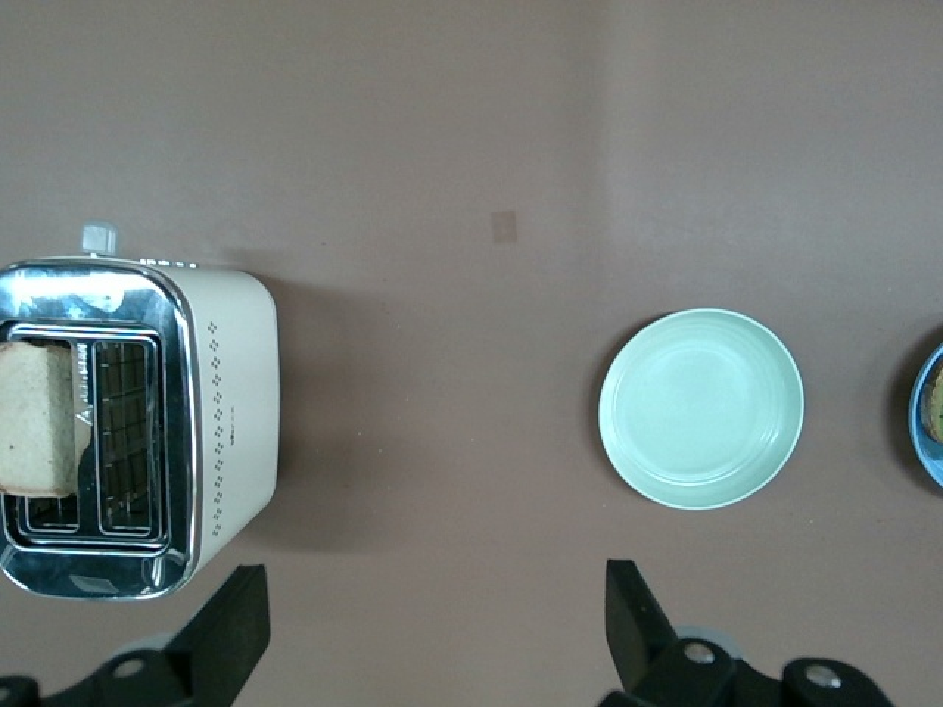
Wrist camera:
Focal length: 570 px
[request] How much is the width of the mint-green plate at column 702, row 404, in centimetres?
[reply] About 19.8 cm
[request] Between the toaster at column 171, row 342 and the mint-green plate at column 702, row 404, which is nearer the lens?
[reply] The toaster
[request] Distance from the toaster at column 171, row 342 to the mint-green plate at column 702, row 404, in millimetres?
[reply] About 471 mm
